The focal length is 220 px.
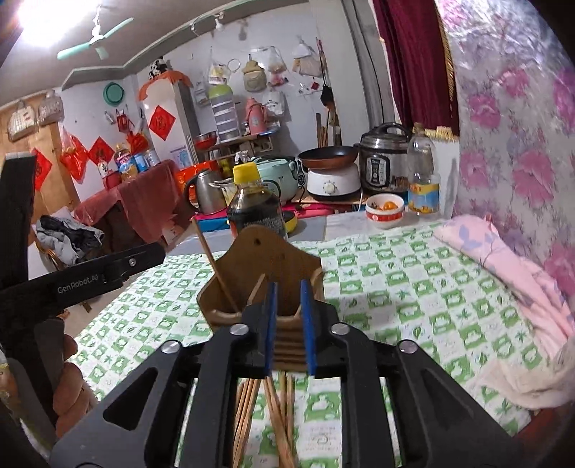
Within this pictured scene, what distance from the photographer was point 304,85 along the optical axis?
1955mm

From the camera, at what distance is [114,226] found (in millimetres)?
1815

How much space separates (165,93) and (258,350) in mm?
2715

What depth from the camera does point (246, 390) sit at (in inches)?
9.50

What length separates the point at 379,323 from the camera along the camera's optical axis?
309 millimetres

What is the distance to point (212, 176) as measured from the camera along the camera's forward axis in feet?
3.397

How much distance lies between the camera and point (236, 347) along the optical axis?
6.8cm

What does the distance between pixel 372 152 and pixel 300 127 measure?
1.662 m

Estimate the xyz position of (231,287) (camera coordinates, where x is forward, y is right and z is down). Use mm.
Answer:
(288, -77, 78)

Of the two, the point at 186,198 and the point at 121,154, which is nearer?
the point at 186,198

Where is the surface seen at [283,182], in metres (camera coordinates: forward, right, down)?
(0.905, -0.020, -0.200)

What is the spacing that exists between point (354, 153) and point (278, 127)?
1.527m

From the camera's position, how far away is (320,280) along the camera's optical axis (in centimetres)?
25.3

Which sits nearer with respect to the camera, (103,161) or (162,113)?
(103,161)

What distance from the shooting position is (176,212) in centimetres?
204.0

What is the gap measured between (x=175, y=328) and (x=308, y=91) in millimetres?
2346

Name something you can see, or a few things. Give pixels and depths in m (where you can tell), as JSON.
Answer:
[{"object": "yellow cap", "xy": [246, 174], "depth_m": 0.271}, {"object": "crumpled pink cloth", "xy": [503, 263]}]

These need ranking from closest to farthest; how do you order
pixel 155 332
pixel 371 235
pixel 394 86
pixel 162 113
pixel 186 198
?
pixel 155 332, pixel 371 235, pixel 394 86, pixel 186 198, pixel 162 113
